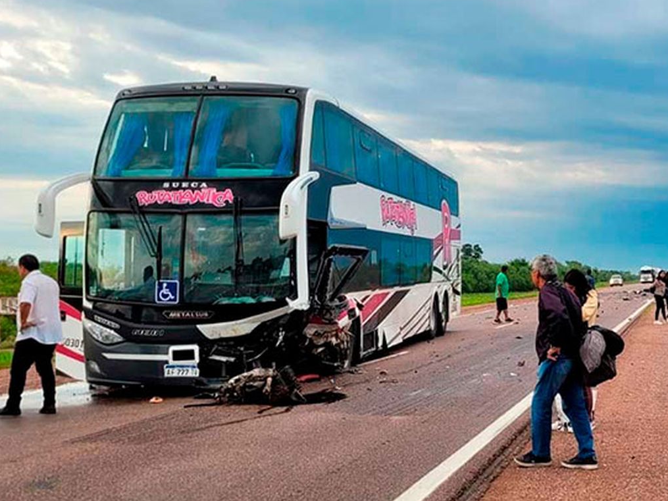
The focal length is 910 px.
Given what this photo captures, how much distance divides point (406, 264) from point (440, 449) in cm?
1175

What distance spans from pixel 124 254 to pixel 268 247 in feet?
6.22

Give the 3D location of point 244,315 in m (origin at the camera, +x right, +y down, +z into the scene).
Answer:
(-1.15, 0.84, 11.84)

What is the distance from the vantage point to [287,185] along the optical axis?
11883 millimetres

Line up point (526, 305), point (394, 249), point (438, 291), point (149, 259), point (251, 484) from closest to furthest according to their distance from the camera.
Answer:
point (251, 484)
point (149, 259)
point (394, 249)
point (438, 291)
point (526, 305)

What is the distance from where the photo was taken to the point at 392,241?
18.5 m

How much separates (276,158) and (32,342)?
3884 millimetres

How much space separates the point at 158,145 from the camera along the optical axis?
488 inches

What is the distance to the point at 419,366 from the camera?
53.2 ft

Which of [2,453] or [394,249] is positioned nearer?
[2,453]

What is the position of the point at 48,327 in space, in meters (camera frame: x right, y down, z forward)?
(-3.20, 0.87, 10.48)

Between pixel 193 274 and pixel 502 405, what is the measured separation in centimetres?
430

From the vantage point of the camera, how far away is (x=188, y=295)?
11.9m

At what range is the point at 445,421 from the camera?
9.95 meters

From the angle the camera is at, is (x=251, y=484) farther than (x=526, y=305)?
No

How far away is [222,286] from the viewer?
39.1ft

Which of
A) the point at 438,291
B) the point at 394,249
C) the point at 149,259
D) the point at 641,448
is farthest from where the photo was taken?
the point at 438,291

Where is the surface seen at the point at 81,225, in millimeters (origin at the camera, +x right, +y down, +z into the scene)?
(-3428, -340, 12680)

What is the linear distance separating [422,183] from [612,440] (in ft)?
44.1

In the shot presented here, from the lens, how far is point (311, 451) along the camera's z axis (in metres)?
8.21

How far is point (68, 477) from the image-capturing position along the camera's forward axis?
277 inches

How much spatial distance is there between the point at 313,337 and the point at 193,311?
198cm
